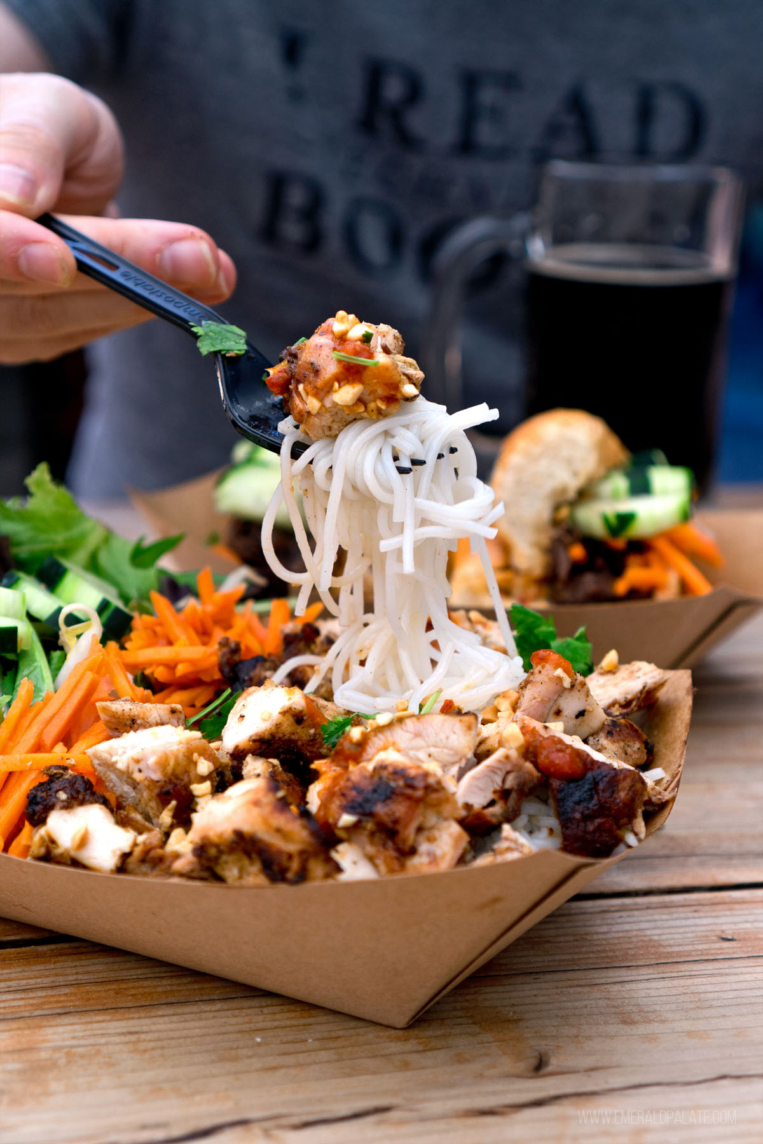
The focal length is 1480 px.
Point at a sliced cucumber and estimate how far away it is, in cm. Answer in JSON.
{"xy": [629, 516], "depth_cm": 65.8}
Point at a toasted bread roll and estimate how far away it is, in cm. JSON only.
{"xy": [548, 478], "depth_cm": 67.2}
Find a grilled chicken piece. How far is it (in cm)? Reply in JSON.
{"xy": [255, 839], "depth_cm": 42.8}
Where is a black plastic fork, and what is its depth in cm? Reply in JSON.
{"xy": [185, 314], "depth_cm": 53.2}
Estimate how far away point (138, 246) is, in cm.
58.1
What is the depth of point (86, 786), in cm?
46.8
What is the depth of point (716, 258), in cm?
76.3
